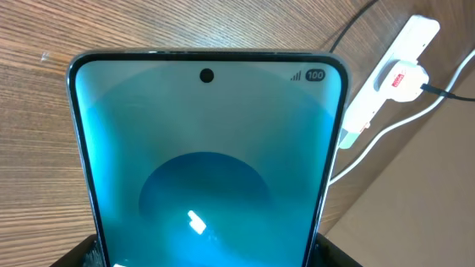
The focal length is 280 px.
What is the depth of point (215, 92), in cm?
7.1
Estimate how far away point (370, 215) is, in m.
0.763
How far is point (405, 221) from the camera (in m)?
0.701
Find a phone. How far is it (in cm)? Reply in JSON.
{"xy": [207, 126], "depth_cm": 7.5}
